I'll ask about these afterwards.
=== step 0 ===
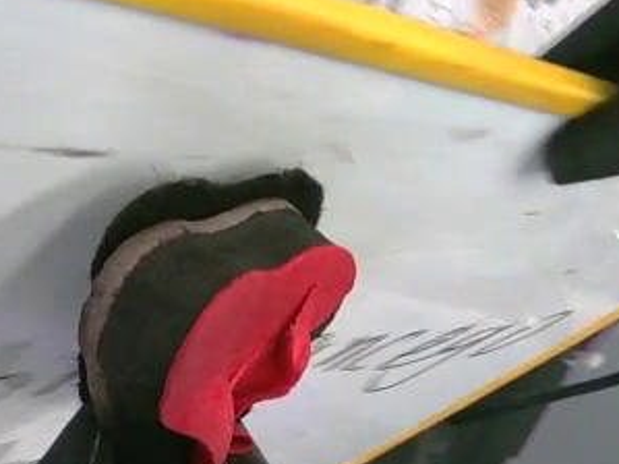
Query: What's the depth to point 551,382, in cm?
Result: 48.9 cm
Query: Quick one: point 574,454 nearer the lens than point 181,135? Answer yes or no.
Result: No
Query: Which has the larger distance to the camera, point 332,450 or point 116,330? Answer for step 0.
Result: Point 332,450
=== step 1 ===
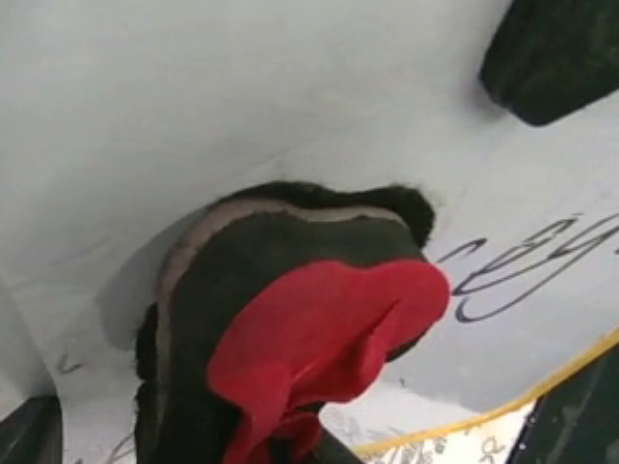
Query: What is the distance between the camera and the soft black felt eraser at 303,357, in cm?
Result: 10.6 cm
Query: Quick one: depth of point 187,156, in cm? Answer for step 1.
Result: 9.4 cm
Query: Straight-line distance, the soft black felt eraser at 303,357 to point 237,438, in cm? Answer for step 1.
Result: 1.5 cm
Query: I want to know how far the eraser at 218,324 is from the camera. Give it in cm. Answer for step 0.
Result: 10.0 cm
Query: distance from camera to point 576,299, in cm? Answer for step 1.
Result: 19.0 cm
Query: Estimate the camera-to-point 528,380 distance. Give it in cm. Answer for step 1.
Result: 24.0 cm
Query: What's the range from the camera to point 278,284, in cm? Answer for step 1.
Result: 9.6 cm
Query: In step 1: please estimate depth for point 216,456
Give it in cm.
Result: 11.1 cm
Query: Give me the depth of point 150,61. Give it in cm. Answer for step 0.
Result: 9.4 cm
